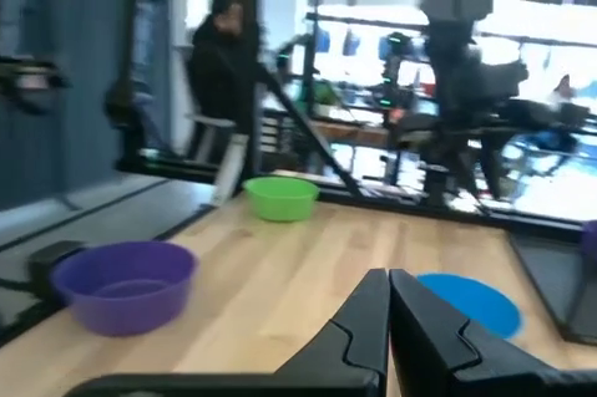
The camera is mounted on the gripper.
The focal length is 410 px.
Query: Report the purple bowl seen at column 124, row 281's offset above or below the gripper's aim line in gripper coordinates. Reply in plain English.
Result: Go 6.0 inches down.
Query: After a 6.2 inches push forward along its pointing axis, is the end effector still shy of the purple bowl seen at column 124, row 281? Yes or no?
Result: Yes.
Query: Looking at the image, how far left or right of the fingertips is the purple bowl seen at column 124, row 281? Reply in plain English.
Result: It's 10.2 inches to the left.
